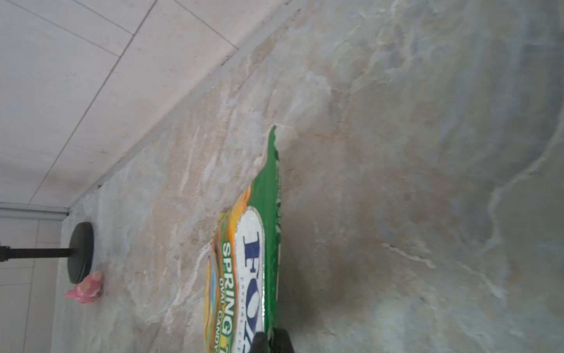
Taking depth into account, the small pink toy at (86, 288) and the spot at (557, 33) are 57.5 cm apart.
The camera is separated from the small pink toy at (86, 288) by 41.0 cm.
Checking the spot at (0, 216) against the spot at (462, 213), the farther from the camera turns out to be the spot at (0, 216).
Of the spot at (368, 220) and the spot at (99, 114), the one in front from the camera's view is the spot at (368, 220).
